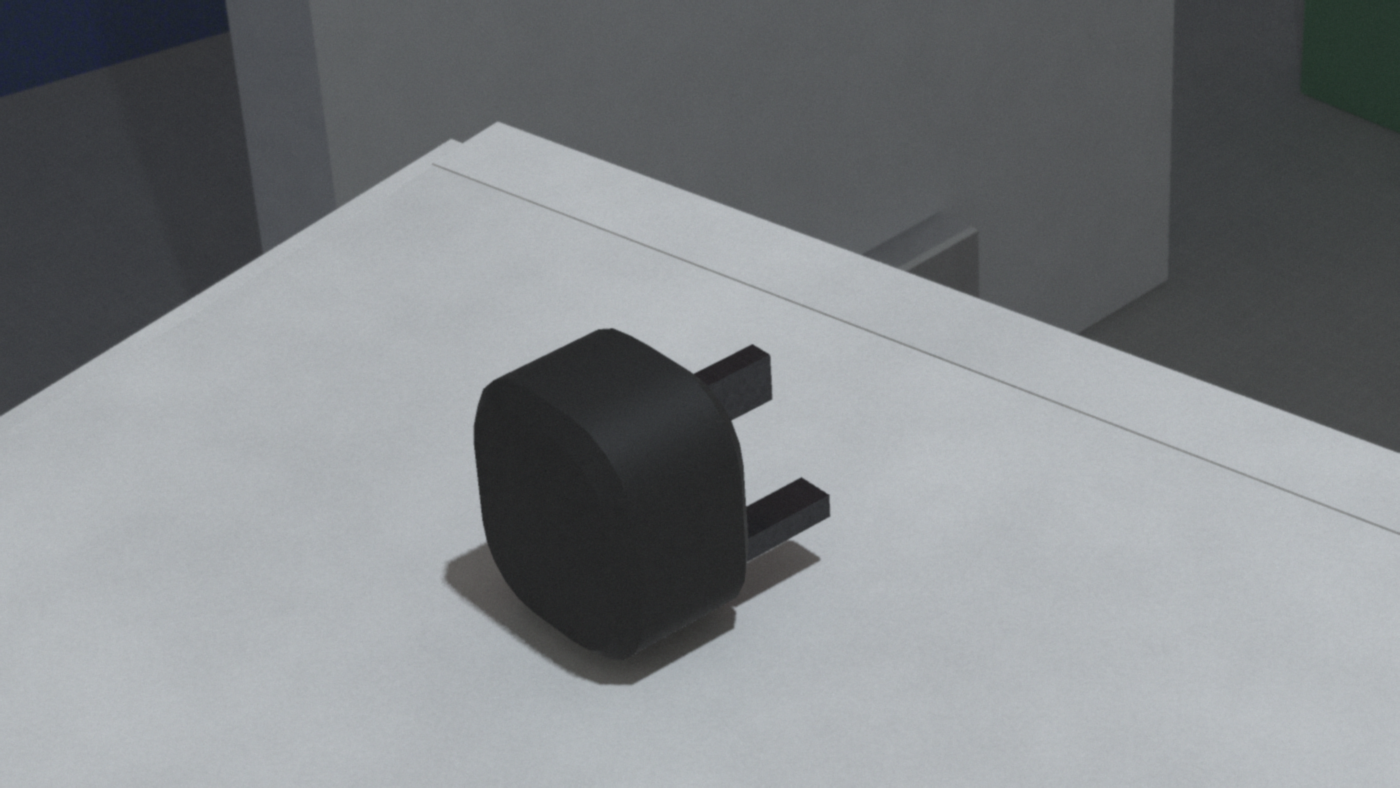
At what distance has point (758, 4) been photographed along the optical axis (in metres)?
2.542

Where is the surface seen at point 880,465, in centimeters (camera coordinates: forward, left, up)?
(53.6, -2.8, -1.1)

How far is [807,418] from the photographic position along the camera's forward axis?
548 millimetres

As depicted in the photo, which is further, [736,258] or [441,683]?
[736,258]

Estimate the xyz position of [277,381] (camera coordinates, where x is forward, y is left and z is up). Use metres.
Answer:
(0.565, 0.069, 0.002)

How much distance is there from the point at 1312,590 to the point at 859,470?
74 mm

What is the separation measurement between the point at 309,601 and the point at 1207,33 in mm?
2998

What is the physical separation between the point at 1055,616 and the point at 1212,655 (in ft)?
0.079

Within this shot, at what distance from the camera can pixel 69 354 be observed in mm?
3058

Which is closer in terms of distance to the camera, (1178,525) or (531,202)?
(1178,525)

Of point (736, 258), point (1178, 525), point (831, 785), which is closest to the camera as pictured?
point (831, 785)

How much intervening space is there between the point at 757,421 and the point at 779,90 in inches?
81.12

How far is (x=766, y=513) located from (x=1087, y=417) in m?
0.066

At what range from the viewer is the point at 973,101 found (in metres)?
2.763

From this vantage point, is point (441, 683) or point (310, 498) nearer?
point (441, 683)

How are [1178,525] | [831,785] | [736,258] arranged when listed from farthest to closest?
[736,258], [1178,525], [831,785]

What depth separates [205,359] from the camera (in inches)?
22.53

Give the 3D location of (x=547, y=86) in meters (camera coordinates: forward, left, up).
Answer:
(2.422, 0.107, 0.216)

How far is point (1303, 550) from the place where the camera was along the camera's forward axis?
0.512 meters

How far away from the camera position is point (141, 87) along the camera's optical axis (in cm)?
346.4

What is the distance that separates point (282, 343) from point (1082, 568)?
0.477 feet

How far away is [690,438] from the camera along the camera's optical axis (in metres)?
0.481

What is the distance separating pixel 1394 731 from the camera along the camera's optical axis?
1.564 ft
